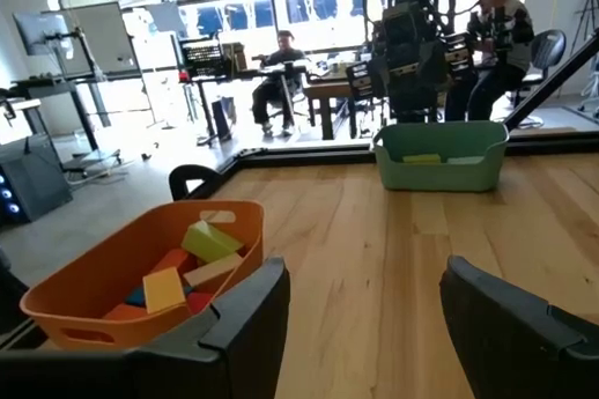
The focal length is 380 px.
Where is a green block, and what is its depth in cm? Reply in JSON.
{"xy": [208, 243], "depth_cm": 39.6}
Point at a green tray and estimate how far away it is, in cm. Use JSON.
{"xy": [468, 143], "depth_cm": 54.9}
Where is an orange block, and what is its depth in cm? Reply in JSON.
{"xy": [162, 282], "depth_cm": 31.6}
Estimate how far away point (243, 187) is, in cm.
57.8
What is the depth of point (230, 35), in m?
2.939
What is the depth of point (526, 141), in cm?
59.8
